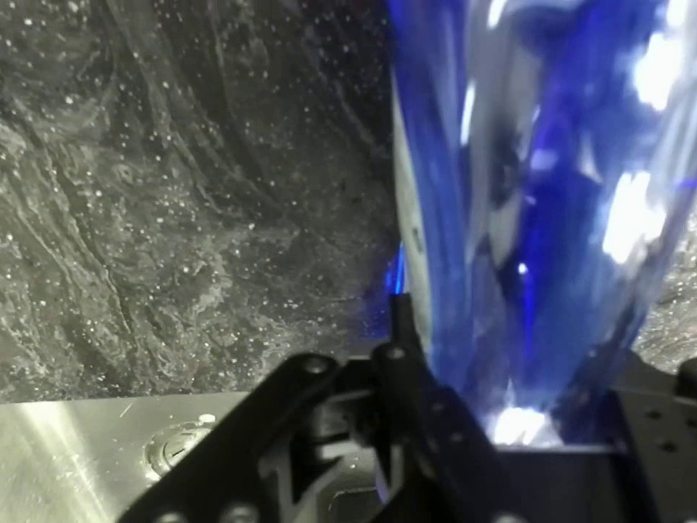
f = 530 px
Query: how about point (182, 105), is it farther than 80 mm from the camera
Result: Yes
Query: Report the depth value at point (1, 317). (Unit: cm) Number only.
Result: 23.0
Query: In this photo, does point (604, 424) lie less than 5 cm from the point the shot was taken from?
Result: No
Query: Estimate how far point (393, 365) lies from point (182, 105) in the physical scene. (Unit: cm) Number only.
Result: 11.7
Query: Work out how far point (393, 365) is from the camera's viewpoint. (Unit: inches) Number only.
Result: 4.7
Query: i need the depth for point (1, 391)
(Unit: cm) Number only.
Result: 25.6
